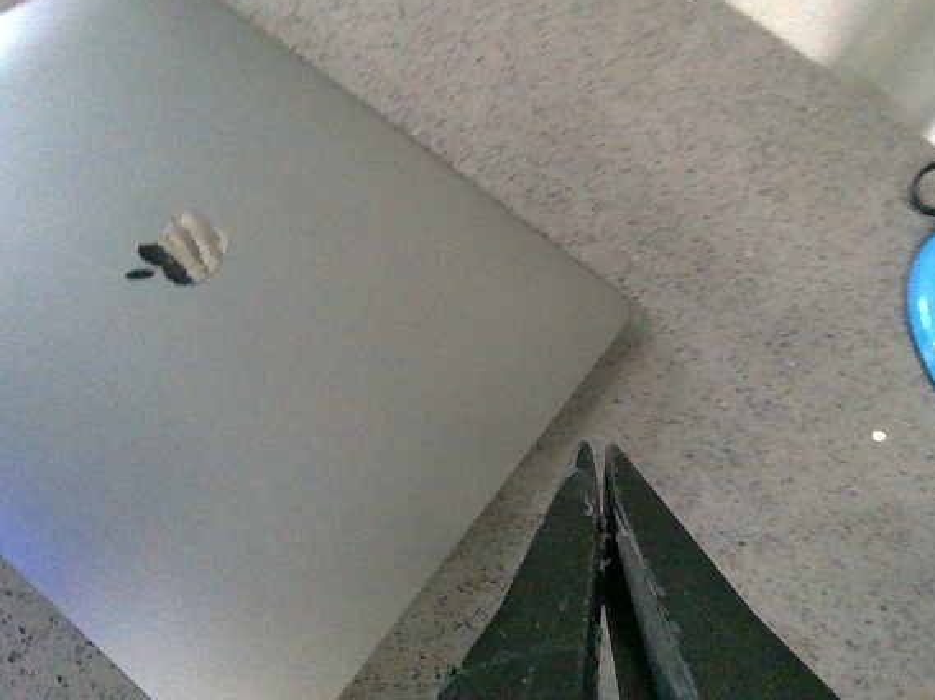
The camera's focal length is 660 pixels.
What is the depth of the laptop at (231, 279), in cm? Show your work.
Physical size ≈ 22.0 cm
Edges: (18, 568), (361, 104)
Apparent size = sqrt((361 - 18)^2 + (568 - 104)^2) = 577 px
Distance from the camera = focal length * physical size / apparent size = 660 * 22.0 / 577 = 25.2 cm
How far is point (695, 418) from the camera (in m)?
0.276
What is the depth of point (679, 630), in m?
0.063
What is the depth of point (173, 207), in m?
0.268
